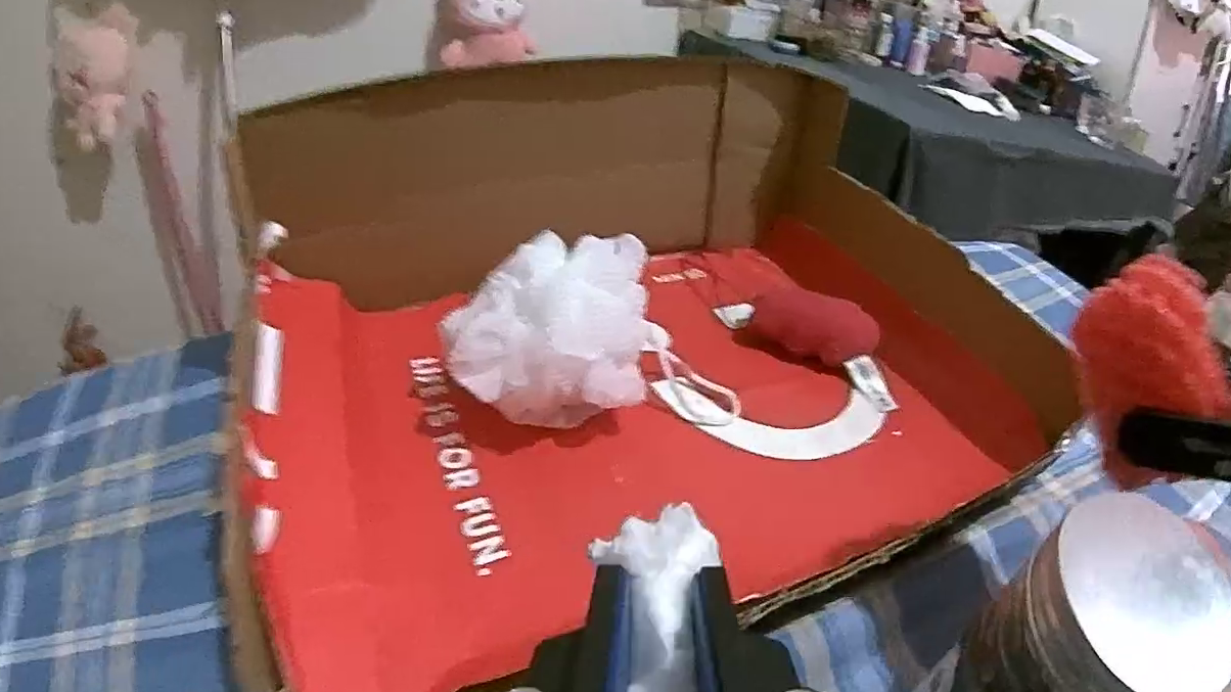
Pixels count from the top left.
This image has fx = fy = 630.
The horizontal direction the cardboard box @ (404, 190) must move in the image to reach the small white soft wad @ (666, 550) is right.
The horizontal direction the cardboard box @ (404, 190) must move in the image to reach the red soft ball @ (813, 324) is right.
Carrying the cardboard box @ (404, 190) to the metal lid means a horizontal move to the right in the frame.
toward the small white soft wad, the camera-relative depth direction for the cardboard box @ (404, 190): closer
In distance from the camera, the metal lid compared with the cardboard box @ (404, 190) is closer.
